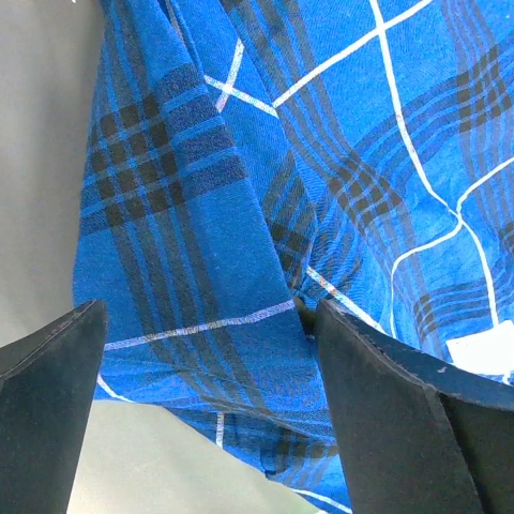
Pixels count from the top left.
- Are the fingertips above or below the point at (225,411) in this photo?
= above
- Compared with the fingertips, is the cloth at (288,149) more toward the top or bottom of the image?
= top
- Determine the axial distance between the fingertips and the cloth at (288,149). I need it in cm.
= 8.0
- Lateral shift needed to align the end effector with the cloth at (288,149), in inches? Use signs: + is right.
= +1.4
